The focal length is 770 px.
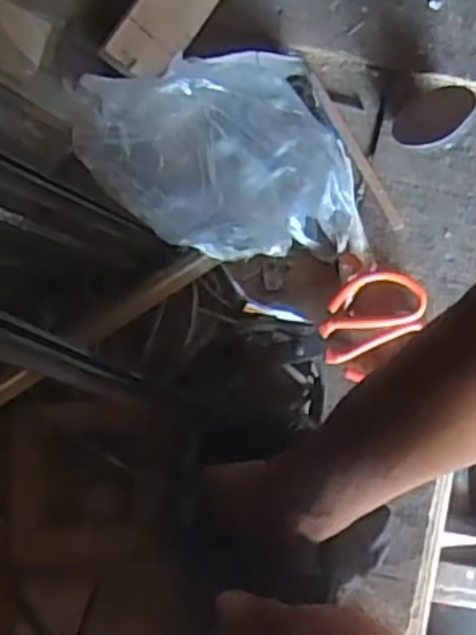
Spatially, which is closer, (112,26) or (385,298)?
(385,298)

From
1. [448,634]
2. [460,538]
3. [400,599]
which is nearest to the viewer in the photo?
[400,599]

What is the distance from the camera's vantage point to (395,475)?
0.420 metres

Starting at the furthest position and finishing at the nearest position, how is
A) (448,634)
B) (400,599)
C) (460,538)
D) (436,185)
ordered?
(448,634), (460,538), (436,185), (400,599)

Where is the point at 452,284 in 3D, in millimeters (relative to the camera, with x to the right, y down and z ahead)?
(197, -31, 685)

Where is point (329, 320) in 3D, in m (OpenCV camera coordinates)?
(0.081, 0.002, 0.667)

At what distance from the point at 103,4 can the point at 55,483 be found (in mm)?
436

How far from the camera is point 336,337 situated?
671 mm

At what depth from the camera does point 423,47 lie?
2.398 feet

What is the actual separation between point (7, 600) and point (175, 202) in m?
0.347

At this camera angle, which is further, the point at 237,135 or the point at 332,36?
the point at 332,36

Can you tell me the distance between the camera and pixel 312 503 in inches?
18.53

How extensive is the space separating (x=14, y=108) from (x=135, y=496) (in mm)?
351

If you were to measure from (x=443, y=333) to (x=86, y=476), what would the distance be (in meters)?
0.361

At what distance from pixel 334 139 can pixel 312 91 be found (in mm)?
76

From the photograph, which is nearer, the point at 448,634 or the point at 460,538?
the point at 460,538

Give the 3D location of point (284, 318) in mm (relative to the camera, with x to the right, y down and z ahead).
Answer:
(42, 1, 676)

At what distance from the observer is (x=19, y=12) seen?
1030 millimetres

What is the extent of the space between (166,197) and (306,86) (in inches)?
8.08

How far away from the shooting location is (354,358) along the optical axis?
668 millimetres

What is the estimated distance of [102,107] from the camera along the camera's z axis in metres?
0.636

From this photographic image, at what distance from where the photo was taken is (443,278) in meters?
0.687

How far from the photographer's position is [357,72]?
2.411 ft
